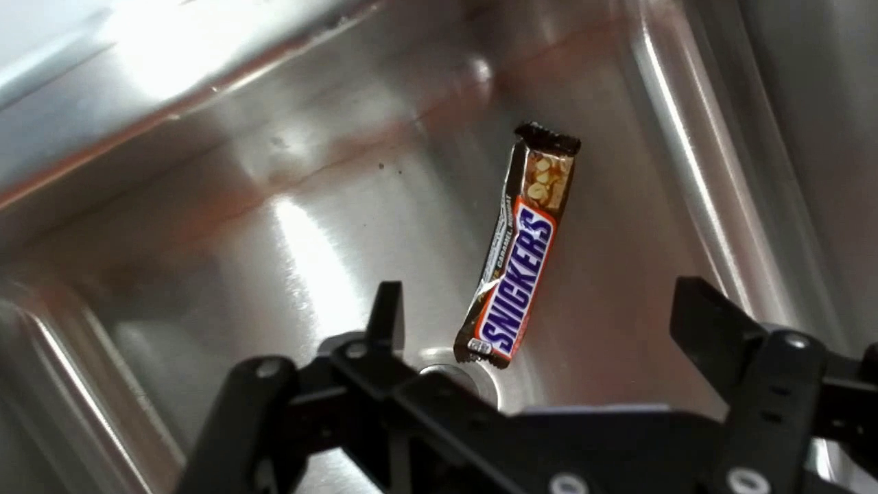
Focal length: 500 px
<question>Need the bar's length.
[a] 122 mm
[b] 55 mm
[c] 82 mm
[d] 37 mm</question>
<answer>a</answer>
